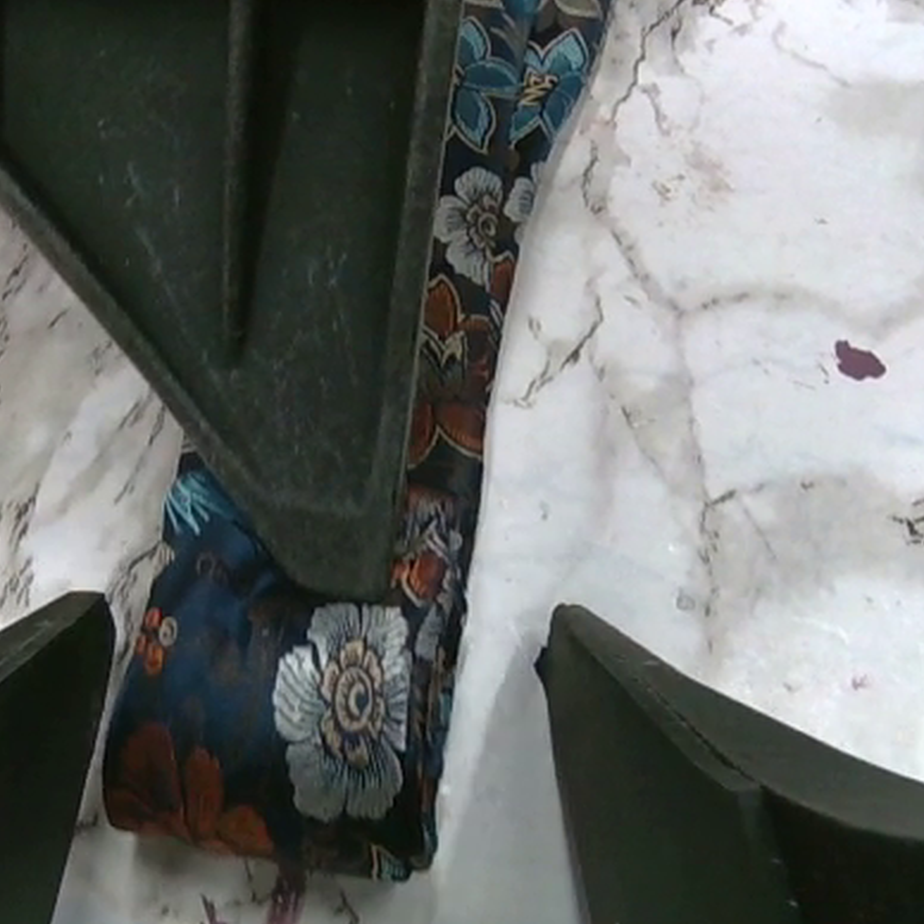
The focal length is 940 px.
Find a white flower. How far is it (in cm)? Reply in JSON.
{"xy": [344, 687], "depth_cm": 11.5}
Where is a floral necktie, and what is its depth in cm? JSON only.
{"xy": [282, 710], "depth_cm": 11.5}
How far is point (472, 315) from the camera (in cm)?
16.3
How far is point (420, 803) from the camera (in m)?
0.119
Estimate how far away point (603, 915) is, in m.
0.113
